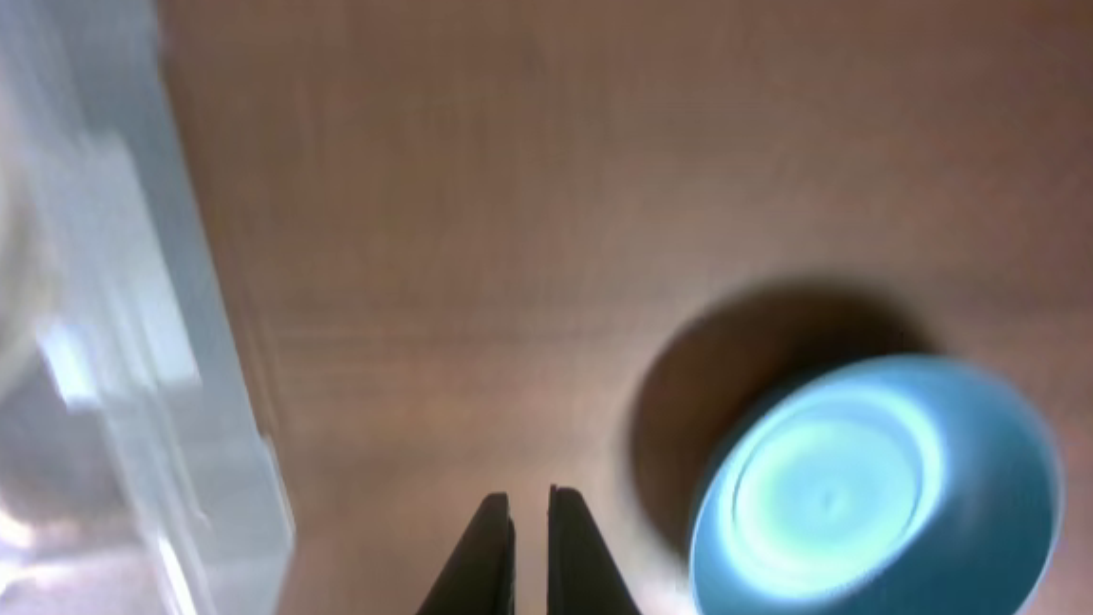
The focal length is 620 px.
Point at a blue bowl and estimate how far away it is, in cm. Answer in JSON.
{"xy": [877, 522], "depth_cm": 36.9}
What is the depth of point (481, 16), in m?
0.298
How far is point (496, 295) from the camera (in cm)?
32.7
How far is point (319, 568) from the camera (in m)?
0.350
